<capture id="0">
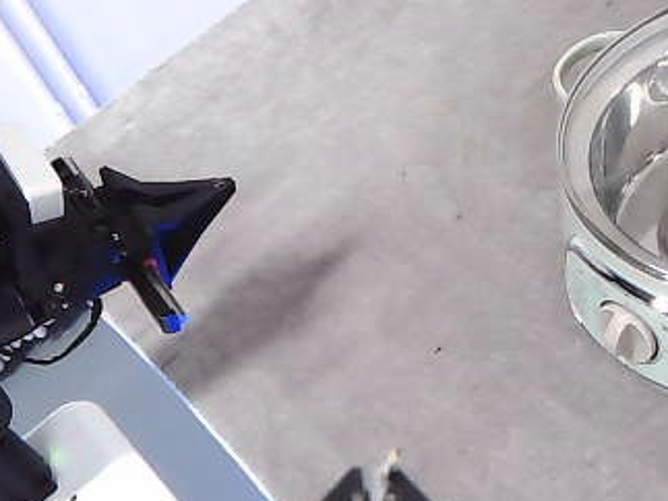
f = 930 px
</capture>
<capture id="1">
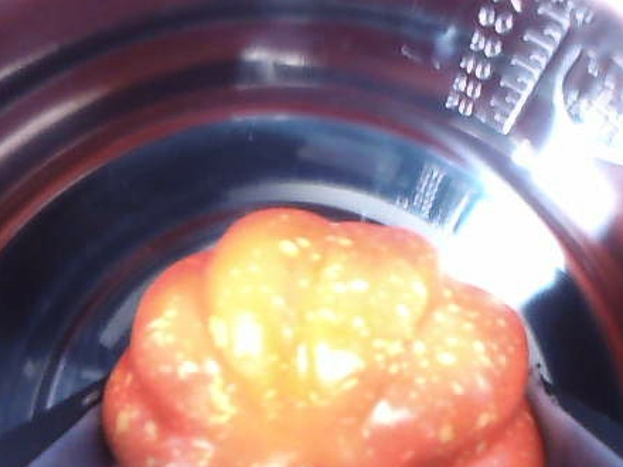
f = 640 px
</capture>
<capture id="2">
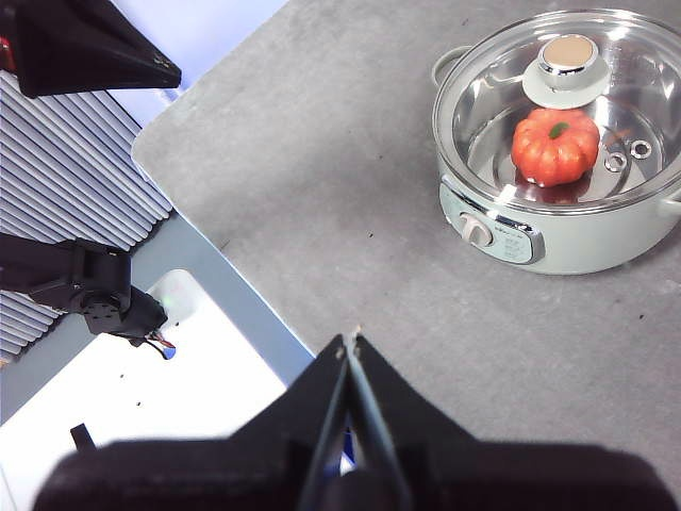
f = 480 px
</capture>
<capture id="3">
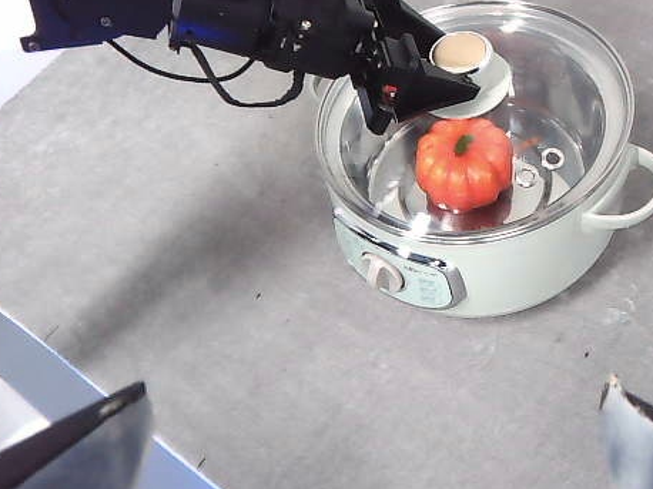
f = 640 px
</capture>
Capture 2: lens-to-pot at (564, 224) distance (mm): 401
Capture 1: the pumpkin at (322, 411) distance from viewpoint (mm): 96
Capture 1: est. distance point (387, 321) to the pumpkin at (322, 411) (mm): 17
